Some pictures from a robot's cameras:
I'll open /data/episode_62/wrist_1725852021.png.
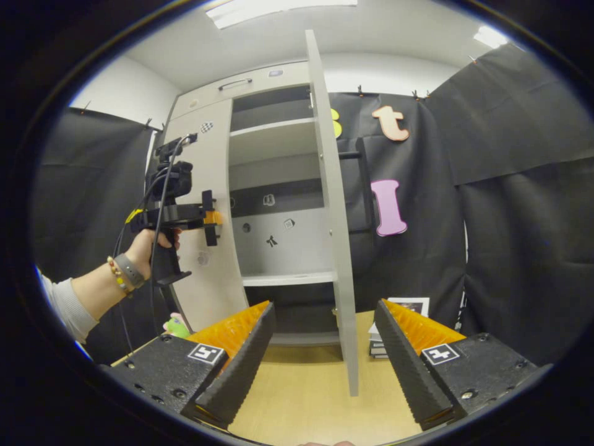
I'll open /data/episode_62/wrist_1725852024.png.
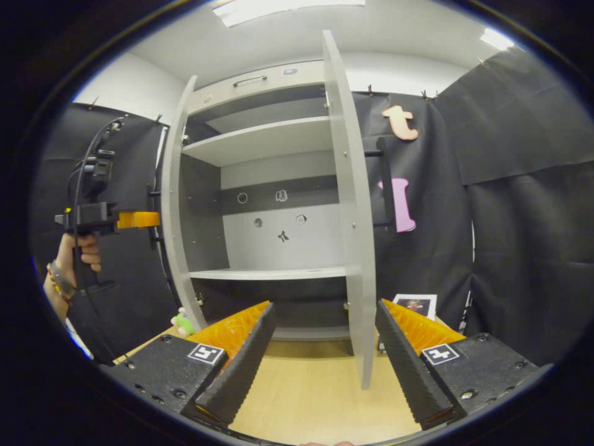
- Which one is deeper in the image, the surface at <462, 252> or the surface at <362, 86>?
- The surface at <362, 86>.
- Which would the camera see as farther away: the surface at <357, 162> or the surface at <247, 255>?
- The surface at <247, 255>.
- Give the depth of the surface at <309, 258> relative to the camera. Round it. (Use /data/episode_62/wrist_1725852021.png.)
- 0.74 m.
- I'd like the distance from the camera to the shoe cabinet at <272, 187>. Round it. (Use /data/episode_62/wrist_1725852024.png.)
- 0.76 m.
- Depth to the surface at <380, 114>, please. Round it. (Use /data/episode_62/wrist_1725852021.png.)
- 0.89 m.
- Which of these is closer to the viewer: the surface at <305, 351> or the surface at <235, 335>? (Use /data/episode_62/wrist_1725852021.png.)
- The surface at <235, 335>.
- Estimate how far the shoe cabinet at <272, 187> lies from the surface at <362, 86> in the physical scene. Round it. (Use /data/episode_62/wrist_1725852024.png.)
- 0.97 m.
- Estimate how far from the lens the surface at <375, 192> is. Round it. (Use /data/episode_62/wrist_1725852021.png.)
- 0.87 m.
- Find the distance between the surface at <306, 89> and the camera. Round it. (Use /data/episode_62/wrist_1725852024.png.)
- 0.47 m.
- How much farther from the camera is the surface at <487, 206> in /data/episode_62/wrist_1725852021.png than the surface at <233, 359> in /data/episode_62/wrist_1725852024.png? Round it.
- 0.51 m.
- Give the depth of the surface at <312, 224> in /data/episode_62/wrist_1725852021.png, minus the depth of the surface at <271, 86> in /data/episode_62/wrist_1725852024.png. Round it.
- 0.28 m.
